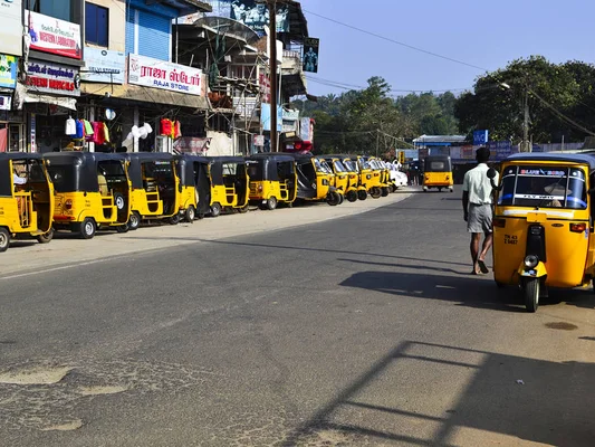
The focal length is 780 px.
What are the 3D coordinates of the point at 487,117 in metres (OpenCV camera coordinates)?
(18.76, -10.43, 77.23)

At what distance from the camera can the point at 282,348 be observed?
7.65m

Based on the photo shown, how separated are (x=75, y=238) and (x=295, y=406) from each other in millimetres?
15262

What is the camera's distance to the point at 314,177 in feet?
120

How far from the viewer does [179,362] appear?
6.99 metres

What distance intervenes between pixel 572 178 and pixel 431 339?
343cm

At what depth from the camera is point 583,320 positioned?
9.58 metres

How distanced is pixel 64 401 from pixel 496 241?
626 centimetres

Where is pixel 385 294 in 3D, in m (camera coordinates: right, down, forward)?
(1.25, 1.00, 11.02)

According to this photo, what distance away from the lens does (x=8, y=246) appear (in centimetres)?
1689

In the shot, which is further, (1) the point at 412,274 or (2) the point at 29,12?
(2) the point at 29,12

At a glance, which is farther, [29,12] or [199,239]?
[29,12]

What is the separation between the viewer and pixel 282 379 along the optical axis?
6542mm

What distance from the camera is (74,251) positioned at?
16.6 metres

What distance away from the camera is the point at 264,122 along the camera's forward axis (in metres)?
50.2

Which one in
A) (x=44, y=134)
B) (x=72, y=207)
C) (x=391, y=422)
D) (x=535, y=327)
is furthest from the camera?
(x=44, y=134)

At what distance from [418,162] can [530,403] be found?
74238 mm

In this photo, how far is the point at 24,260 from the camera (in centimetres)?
1488

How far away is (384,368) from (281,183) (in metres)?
27.7

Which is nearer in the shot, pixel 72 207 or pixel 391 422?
pixel 391 422

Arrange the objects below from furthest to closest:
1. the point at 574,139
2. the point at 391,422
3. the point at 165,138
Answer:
1. the point at 574,139
2. the point at 165,138
3. the point at 391,422

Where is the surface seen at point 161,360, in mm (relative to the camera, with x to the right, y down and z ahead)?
(-1238, 1243, 7056)

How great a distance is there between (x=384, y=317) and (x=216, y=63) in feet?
111
